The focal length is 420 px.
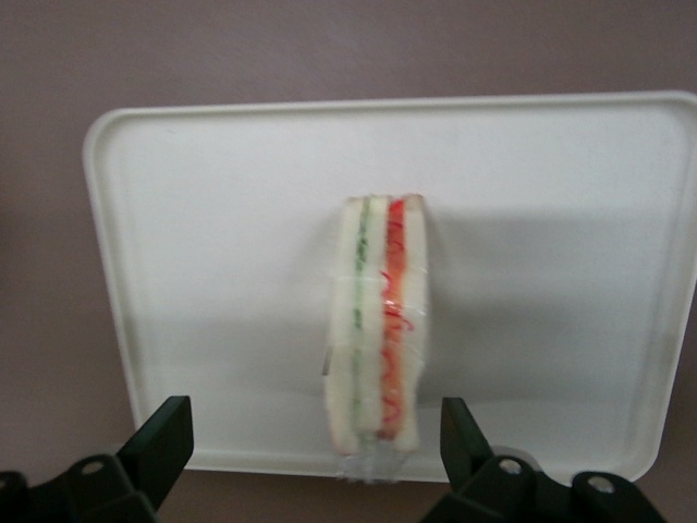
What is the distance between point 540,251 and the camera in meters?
0.266

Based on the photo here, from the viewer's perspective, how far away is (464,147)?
0.253 metres

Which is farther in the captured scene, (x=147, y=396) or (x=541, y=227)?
(x=147, y=396)

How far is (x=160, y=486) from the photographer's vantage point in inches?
4.87

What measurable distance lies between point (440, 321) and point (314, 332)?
0.088 meters

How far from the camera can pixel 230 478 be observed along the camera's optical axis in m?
0.344

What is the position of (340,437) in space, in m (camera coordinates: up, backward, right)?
(-0.088, -0.217, -0.006)

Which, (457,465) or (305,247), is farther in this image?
(305,247)

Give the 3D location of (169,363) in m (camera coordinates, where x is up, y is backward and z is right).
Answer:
(-0.072, -0.316, -0.137)

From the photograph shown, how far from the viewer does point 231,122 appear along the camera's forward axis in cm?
26.1

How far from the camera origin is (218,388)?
0.318 m

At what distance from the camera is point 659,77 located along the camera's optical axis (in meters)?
0.233

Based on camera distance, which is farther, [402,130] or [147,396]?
[147,396]

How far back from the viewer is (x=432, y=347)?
0.292 m

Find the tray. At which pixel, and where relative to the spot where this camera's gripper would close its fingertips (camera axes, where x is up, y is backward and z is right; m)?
(219,218), offset (0.085, -0.116, -0.075)

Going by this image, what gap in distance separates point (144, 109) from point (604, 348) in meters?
0.336

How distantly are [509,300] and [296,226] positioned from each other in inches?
5.81
